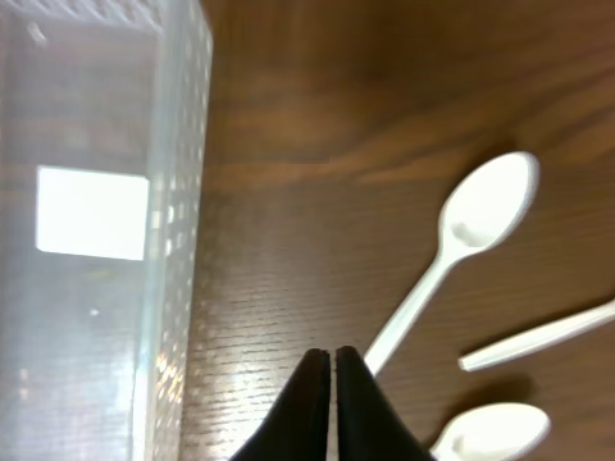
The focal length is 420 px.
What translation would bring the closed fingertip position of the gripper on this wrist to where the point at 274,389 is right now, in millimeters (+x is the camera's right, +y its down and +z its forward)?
(-23, 60, 152)

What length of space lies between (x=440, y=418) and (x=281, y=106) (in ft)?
0.676

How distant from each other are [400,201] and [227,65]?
0.395ft

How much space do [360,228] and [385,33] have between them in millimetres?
107

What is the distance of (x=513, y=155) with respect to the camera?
9.04 inches

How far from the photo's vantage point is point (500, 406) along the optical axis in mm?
243

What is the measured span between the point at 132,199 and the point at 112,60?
0.074 meters

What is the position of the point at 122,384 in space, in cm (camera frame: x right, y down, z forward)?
(-10.7, 9.0, 24.5)

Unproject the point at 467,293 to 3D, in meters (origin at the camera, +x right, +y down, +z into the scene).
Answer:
(0.094, 0.037, 0.240)

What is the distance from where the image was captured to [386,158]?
231mm

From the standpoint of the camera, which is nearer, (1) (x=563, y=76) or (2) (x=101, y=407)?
(1) (x=563, y=76)

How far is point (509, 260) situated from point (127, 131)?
227 mm

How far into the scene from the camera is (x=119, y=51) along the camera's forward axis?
0.736ft

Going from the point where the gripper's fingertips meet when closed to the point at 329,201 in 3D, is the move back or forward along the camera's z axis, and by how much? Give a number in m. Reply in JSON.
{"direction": "forward", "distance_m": 0.139}

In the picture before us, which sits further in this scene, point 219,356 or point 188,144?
point 219,356

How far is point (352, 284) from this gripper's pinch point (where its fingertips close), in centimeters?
14.6

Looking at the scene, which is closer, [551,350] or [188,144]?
[188,144]

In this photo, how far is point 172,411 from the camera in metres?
0.241

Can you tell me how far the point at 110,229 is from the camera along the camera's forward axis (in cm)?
23.5

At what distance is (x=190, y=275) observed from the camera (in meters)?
0.238

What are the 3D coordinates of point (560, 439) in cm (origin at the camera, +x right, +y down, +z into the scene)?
(15.8, 13.1, 25.1)

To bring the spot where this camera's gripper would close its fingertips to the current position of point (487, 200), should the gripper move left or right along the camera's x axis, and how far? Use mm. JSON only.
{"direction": "right", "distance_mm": 97}

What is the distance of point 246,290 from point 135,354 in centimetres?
7.5

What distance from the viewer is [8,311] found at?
0.238 m

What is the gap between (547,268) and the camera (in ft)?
0.781
